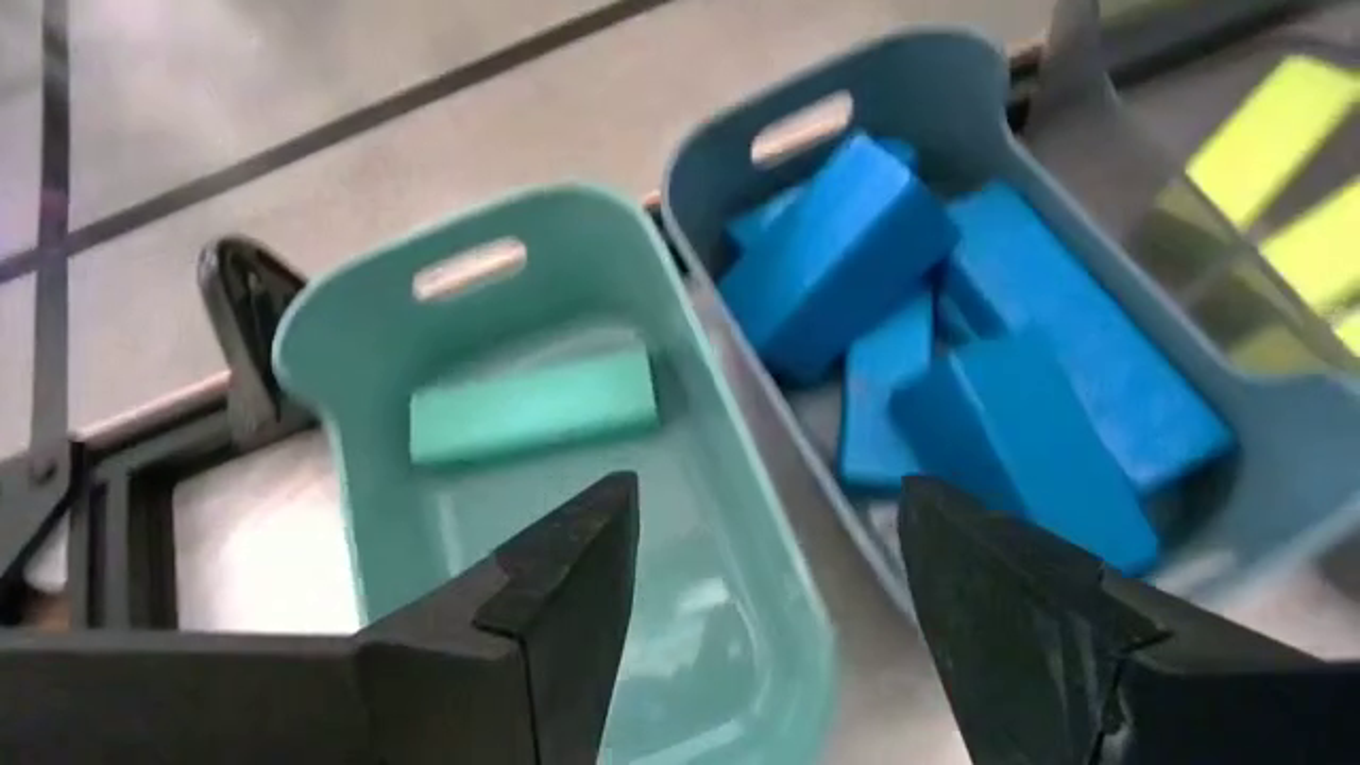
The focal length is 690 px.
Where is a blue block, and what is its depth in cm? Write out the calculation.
Position in the image: (1016, 283)
Opposite edges: (951, 210), (1186, 472)
Apparent span = √((1186 − 951)² + (472 − 210)²) = 352 px
Actual span ≈ 9.0 cm
Distance from the camera = focal length × actual span / apparent span = 690 × 9.0 / 352 = 17.6 cm
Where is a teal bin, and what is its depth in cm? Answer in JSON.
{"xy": [549, 283], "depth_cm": 20.6}
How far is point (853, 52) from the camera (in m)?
0.188
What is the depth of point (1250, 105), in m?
0.219
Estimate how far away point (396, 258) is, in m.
0.183
